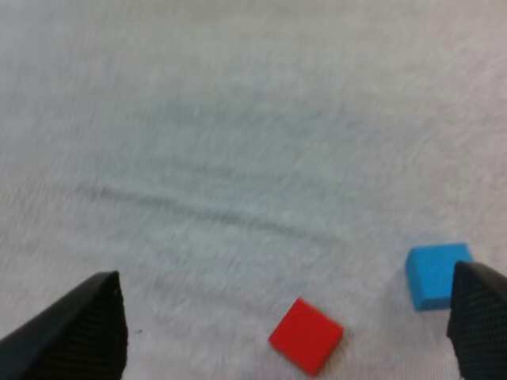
Q1. How far does the red cube at <306, 336> lie from the point of view of this shot?
A1. 13.8 in.

Q2. I'm curious how wide the red cube at <306, 336> is.
A2. 1.6 in.

Q3. How far from the camera would you say the blue cube at <430, 264> is?
A3. 13.7 in.

